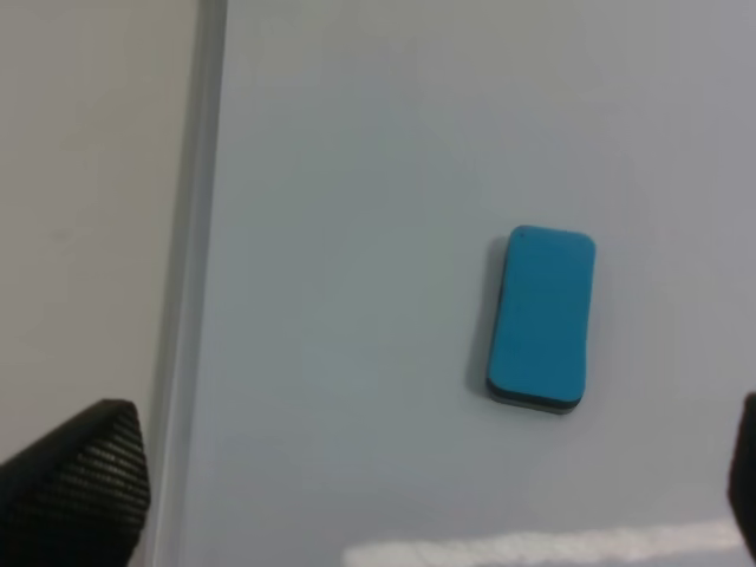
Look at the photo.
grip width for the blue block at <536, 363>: 4.7 cm
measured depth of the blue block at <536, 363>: 37.7 cm
